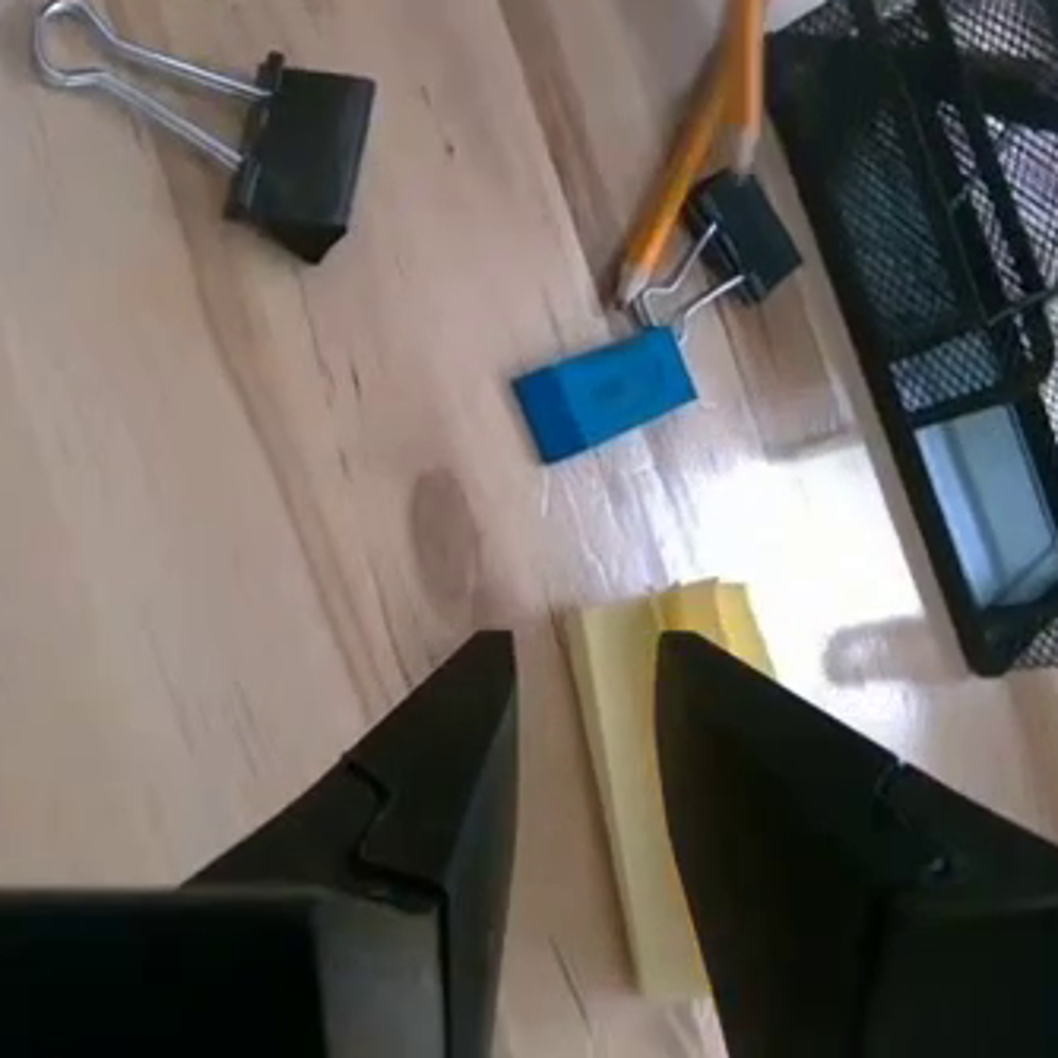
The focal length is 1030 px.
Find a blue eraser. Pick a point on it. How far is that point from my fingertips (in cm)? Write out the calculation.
Where the fingertips would meet: pixel (606, 669), depth ≈ 10.9 cm
Blue eraser: pixel (603, 394), depth ≈ 22.0 cm
Forward = object depth - fingertip depth = 22.0 - 10.9 = 11.1 cm
Right of the fingertips ≈ 1.0 cm
Down from the fingertips ≈ -4.0 cm
Total distance = √(forward² + right² + down²) = √(11.1² + 1.0² + (-4.0)²) = 11.8 cm
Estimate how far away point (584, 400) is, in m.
0.216
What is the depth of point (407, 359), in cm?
19.6
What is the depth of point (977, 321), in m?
0.295
